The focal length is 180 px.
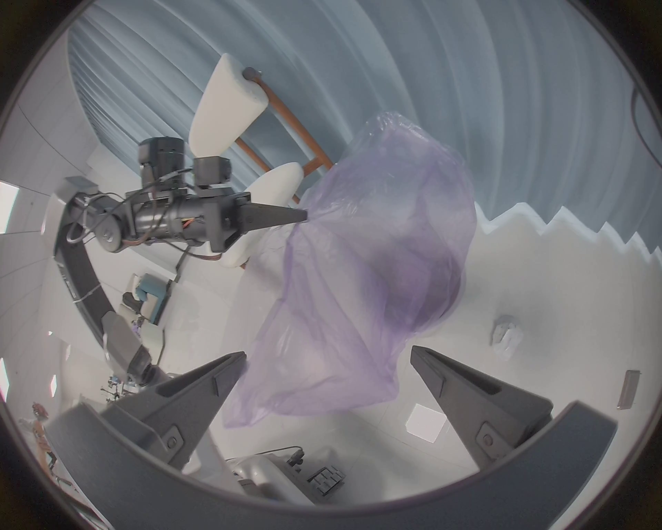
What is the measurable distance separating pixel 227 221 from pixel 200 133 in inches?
24.03

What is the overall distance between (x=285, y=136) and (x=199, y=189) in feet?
2.008

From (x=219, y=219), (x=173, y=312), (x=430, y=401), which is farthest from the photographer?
(x=173, y=312)

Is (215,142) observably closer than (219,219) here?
No

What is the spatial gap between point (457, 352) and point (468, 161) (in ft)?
1.867

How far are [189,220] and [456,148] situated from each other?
2.118 feet

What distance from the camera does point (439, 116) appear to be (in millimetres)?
325

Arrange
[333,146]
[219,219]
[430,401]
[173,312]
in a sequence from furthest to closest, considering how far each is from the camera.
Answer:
1. [173,312]
2. [333,146]
3. [430,401]
4. [219,219]

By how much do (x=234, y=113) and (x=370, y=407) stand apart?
965 mm

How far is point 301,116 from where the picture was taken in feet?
1.553

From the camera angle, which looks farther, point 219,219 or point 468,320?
point 468,320

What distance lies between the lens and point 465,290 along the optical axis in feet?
1.503

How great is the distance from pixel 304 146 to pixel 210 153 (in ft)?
1.170

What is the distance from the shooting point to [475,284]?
44.8cm

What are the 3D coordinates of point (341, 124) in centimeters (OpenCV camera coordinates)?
(3.0, -39.9, 41.8)

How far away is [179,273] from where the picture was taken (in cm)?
248.6

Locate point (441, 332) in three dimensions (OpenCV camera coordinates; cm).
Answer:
(32.4, 19.3, 45.0)

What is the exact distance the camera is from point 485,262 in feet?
1.484

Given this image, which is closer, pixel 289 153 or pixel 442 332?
pixel 442 332

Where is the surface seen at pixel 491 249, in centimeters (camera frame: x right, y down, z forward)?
(52.1, -5.2, 45.4)

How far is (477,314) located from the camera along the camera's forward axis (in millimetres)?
411

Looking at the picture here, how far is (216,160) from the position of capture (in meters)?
0.145

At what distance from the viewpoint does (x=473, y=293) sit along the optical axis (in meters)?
0.441
